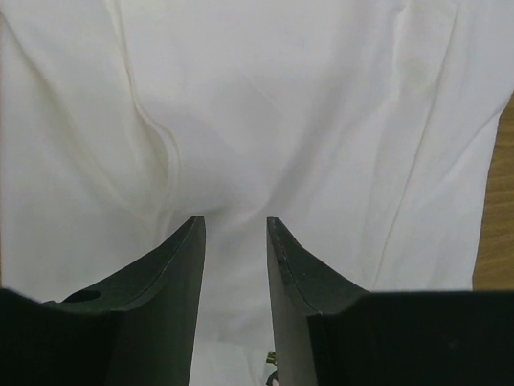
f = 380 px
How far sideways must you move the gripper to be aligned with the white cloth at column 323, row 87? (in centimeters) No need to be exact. Should be 5 centimeters to the right.
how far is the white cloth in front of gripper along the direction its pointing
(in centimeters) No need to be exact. Estimated 9 centimeters.
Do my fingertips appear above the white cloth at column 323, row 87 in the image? No.
